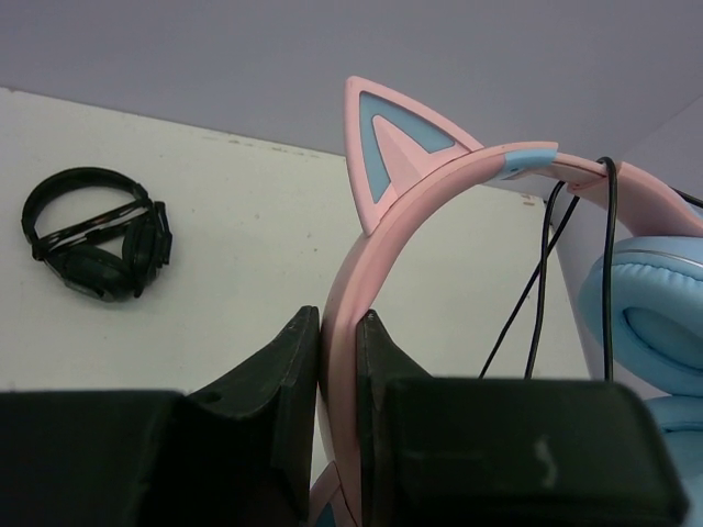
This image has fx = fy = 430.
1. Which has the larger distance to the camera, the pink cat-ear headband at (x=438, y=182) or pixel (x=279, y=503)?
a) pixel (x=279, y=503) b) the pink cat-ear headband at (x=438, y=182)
b)
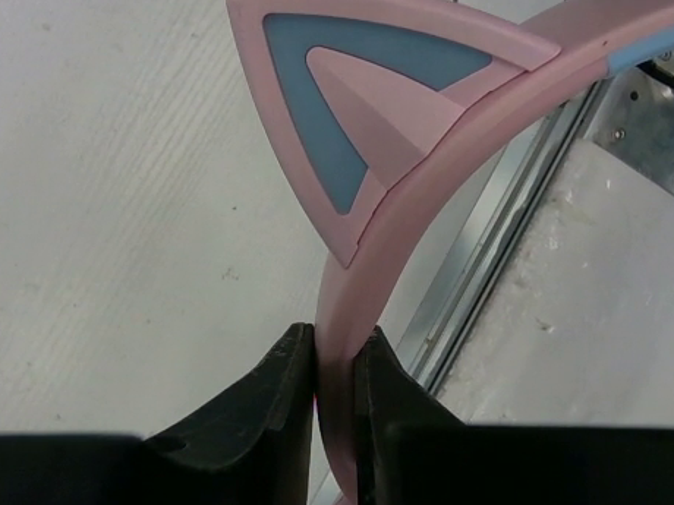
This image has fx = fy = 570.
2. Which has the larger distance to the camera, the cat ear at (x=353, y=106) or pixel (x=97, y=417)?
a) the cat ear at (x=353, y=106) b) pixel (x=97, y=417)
b)
